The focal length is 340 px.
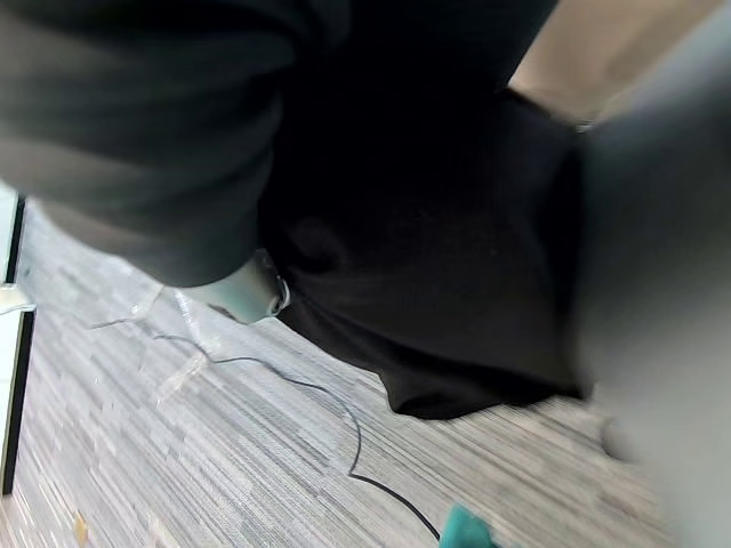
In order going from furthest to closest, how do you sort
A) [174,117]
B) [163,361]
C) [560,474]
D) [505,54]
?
[163,361]
[560,474]
[505,54]
[174,117]

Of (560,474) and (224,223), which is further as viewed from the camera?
(560,474)

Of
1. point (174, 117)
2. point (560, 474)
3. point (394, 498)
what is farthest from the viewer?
point (394, 498)

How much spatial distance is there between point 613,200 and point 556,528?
29.09 inches

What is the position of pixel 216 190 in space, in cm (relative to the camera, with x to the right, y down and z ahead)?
(-2.9, -2.0, 7.2)

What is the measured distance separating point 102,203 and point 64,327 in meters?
2.114

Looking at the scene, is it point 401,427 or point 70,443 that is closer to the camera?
point 401,427

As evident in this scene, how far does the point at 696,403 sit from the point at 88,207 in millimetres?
180

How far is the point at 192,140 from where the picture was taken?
0.201 feet

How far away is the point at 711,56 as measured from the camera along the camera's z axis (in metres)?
0.106

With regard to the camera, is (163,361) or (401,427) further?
(163,361)

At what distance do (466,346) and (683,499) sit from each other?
10.7 centimetres

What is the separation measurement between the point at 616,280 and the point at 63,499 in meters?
2.091

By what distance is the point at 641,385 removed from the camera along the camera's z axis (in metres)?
0.127

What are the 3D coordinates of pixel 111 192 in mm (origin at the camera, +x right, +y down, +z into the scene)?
(-46, -18, 65)

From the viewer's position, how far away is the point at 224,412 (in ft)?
3.432

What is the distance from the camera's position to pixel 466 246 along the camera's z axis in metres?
0.089

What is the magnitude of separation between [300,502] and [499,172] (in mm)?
986

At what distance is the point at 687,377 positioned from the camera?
114 millimetres

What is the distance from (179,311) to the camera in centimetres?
123.5

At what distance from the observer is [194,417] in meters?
1.109

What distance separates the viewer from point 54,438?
1.555 metres

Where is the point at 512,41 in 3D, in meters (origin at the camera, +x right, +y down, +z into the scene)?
(0.034, -0.054, 0.075)
